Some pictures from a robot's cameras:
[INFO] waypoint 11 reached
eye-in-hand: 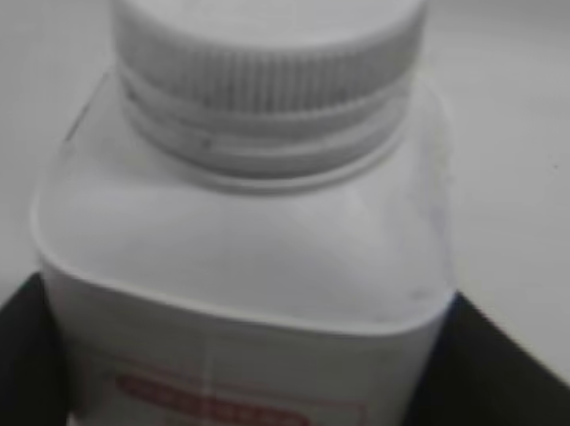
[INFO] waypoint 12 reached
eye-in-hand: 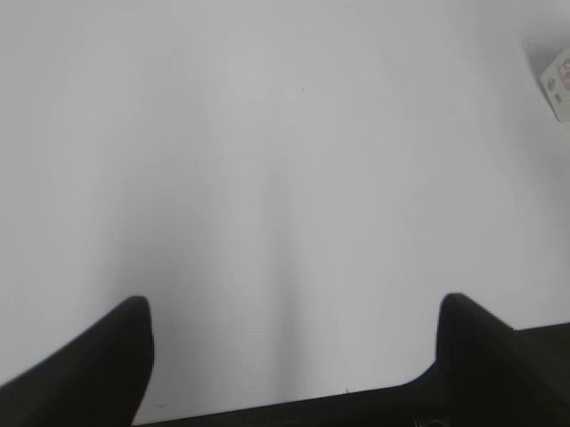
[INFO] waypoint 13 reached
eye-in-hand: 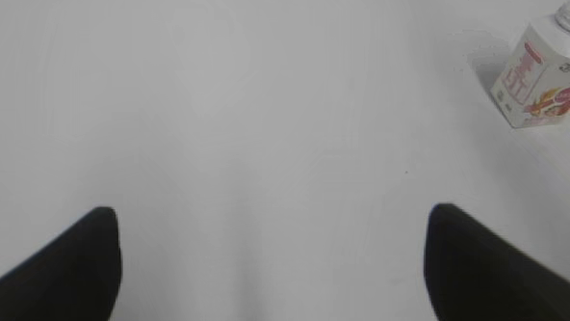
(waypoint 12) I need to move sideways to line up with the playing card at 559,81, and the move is 0.232 m to the right.
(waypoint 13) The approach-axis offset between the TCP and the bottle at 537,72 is 0.302 m.
